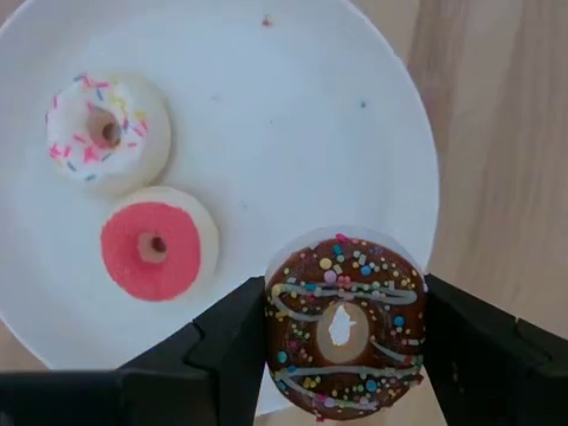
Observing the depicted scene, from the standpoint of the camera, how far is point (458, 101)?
0.172 metres

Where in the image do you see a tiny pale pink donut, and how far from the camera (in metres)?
(146,277), 0.163 metres

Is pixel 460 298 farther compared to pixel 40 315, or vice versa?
pixel 40 315

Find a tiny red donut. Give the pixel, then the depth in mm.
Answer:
[156,247], 167 mm

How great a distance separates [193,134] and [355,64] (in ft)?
0.243

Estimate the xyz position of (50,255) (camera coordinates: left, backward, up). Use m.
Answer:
(0.099, -0.166, -0.018)

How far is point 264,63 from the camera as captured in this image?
0.160 meters

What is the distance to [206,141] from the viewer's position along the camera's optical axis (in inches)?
6.53

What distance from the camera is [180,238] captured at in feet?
0.526

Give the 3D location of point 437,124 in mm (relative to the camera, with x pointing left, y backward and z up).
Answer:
(-71, -174, 41)

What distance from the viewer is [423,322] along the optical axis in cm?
9.0

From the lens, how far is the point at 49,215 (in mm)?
165

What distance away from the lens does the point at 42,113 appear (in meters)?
0.159

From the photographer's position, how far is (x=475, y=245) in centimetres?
18.4

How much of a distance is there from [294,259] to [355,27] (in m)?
0.108

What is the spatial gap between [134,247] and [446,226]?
0.469 ft

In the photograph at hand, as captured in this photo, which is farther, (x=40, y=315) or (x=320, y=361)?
(x=40, y=315)

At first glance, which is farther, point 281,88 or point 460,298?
point 281,88

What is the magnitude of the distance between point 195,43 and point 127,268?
9.7 centimetres

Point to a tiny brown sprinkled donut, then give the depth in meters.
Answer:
[347,326], 0.088 meters

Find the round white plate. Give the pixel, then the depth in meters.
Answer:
[310,107], 0.163 meters
